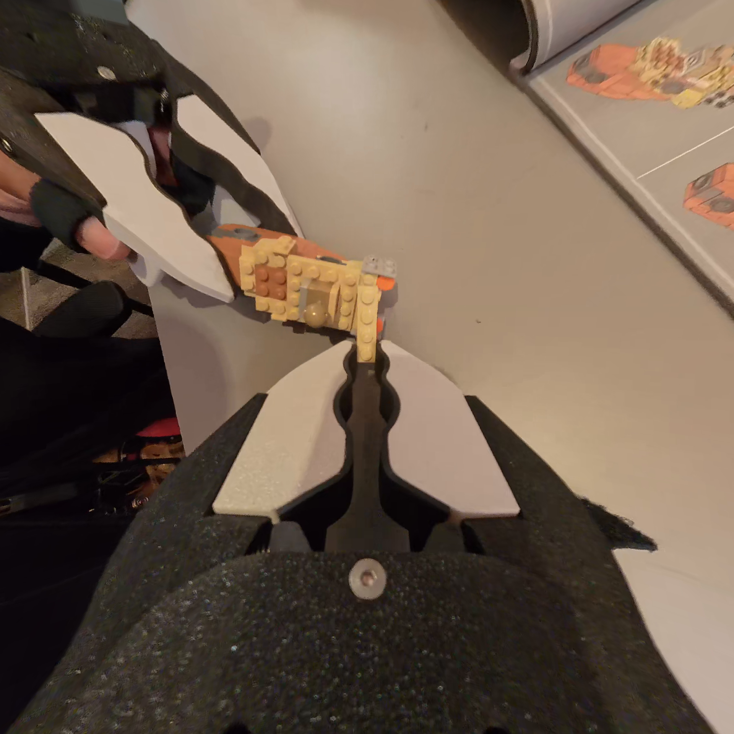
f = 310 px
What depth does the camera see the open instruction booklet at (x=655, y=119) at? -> about 14.9 centimeters
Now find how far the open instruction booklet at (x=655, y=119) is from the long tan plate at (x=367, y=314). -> about 17.2 centimeters
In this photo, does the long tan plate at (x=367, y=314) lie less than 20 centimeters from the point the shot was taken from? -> yes
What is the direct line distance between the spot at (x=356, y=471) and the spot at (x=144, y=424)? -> about 16.8 centimeters
